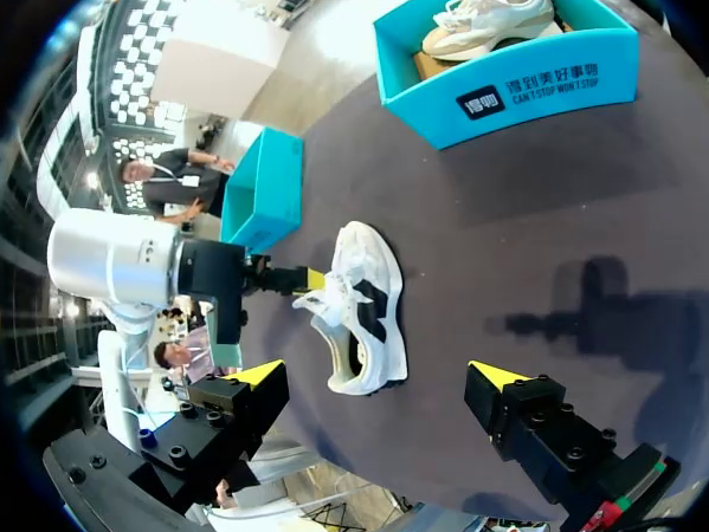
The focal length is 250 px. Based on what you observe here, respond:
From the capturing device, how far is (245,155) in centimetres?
72.4

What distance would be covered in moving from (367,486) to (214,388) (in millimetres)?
2125

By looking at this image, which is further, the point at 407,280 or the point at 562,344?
the point at 407,280

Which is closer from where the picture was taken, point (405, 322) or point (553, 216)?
point (553, 216)

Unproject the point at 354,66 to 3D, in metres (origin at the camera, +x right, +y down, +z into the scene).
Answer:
(-0.057, -2.035, 1.942)

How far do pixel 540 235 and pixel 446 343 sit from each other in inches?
7.94

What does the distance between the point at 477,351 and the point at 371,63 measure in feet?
8.20

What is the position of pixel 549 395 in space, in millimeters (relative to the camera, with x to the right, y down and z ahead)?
(64, 43, 55)

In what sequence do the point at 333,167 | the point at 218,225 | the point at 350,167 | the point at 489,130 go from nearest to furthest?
the point at 489,130, the point at 350,167, the point at 333,167, the point at 218,225

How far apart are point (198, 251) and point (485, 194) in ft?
1.22

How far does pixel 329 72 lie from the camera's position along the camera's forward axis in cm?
228.4

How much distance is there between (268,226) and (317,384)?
0.42 m

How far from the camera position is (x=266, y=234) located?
688 millimetres

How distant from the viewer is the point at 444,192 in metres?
0.35

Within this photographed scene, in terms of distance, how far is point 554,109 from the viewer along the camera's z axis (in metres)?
0.21

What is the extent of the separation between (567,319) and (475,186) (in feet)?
0.74

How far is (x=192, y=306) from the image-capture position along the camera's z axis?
4.32 metres

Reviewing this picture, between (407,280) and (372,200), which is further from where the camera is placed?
(372,200)

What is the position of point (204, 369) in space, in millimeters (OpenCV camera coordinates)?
(-1181, 774, 1550)

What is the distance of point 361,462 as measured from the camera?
43.5 cm

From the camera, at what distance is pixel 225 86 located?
4276mm

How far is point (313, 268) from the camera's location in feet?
1.95

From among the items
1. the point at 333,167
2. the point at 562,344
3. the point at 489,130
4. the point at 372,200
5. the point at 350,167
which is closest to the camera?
the point at 562,344
